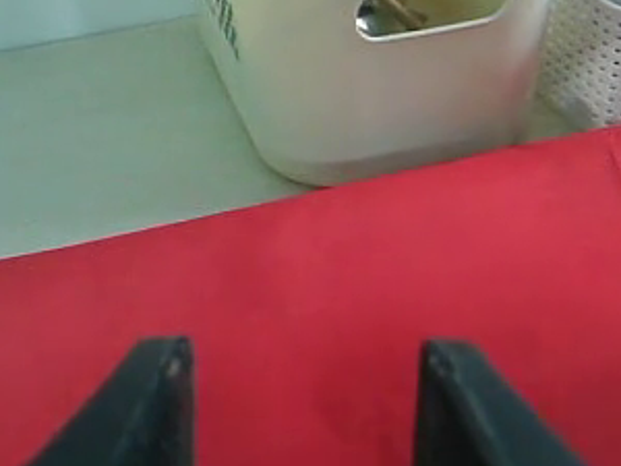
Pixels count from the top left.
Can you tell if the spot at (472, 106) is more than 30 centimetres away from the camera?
Yes.
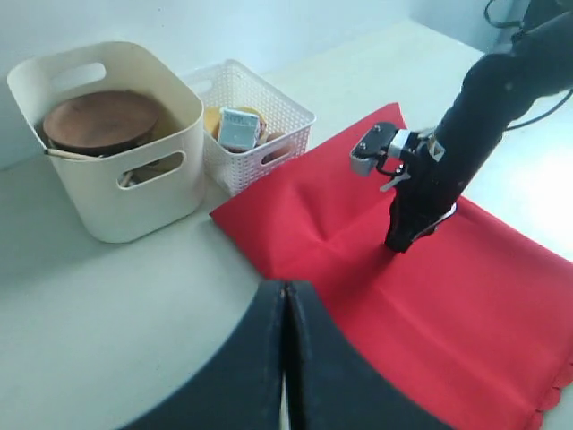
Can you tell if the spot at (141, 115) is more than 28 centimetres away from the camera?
Yes.
